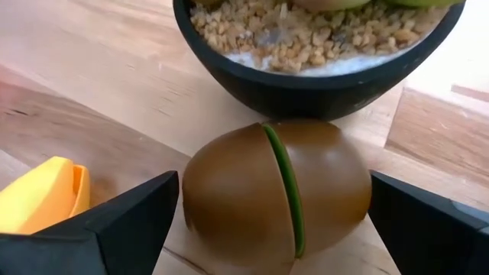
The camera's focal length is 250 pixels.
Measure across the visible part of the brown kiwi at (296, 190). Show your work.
Physical size: about 6.2 cm
Edge pixels: (183, 200), (371, 184)
Apparent size = sqrt((371 - 183)^2 + (200 - 184)^2) = 189 px
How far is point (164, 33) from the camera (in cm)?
16.6
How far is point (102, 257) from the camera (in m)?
0.060
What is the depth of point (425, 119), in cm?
12.3
